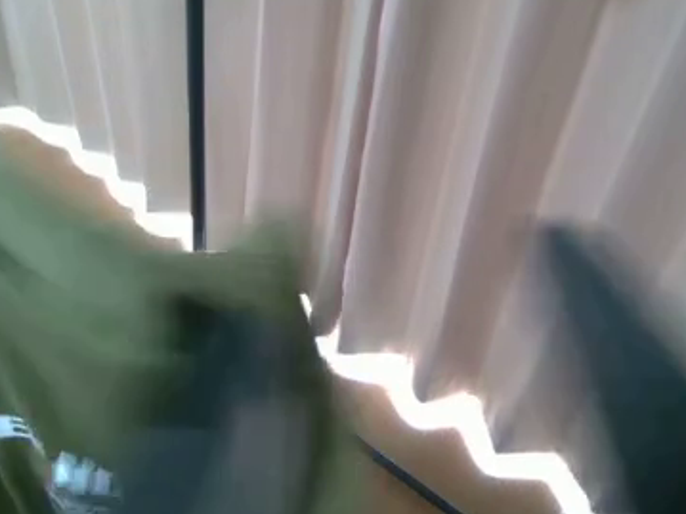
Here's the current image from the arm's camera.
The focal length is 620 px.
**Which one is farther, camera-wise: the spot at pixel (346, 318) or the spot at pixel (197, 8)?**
spot at pixel (346, 318)

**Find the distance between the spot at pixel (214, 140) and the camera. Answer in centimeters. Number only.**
122.0

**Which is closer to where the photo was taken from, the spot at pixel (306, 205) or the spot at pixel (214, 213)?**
spot at pixel (306, 205)

